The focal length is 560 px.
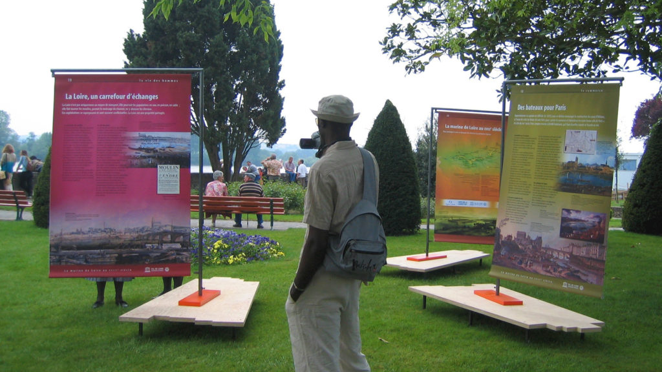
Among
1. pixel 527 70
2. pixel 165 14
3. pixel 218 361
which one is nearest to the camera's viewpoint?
pixel 218 361

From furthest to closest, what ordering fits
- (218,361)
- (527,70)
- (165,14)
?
1. (527,70)
2. (165,14)
3. (218,361)

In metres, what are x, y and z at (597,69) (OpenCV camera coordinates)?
(3.76, -1.65, 7.85)

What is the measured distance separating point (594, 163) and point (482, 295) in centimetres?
208

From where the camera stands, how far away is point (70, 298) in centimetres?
727

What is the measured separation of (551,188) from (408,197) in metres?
8.06

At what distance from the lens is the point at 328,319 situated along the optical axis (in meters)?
3.17

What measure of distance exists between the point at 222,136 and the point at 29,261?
74.3 ft

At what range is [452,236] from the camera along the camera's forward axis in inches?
355

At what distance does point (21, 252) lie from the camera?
1038cm

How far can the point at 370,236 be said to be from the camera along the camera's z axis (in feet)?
10.2

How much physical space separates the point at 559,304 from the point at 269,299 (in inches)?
151

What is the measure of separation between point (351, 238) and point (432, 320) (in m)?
3.79

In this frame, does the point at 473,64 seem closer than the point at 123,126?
No

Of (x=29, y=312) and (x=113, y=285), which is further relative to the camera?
(x=113, y=285)

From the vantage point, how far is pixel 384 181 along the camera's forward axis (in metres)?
13.6

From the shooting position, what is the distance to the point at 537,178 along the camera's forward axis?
5.66 m

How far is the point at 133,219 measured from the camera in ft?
18.4

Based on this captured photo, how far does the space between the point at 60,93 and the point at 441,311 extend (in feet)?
16.3

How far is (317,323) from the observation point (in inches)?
124

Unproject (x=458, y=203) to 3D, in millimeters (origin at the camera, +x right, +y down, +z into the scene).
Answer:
(2055, 276, 8938)

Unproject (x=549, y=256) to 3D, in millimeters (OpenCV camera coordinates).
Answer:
(2208, 714, 5602)

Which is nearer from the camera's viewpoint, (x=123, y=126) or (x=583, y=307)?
(x=123, y=126)
